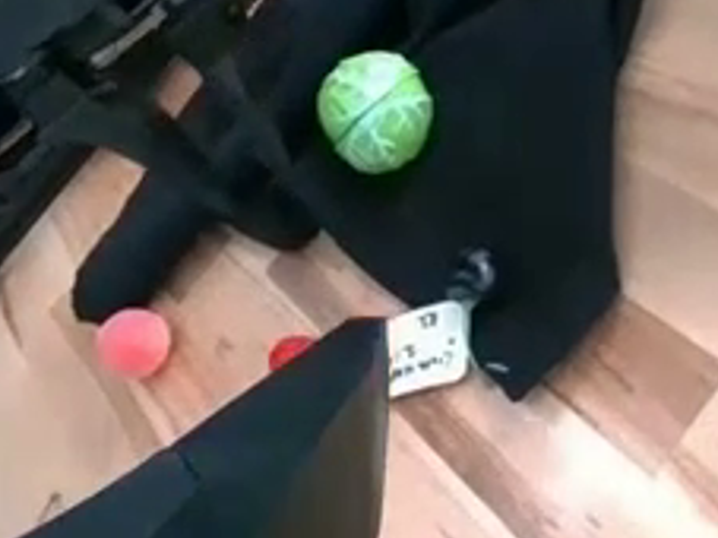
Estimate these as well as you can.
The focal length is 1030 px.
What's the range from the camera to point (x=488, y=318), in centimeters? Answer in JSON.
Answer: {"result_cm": 39.1}
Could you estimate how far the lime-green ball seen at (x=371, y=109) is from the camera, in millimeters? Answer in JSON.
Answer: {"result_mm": 445}
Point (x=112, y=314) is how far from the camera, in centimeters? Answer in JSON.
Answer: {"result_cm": 55.0}
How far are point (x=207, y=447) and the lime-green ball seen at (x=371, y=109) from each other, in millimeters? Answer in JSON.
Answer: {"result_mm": 376}
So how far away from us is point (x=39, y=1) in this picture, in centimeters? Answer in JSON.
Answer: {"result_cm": 34.5}
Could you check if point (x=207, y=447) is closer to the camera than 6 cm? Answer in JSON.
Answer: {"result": false}
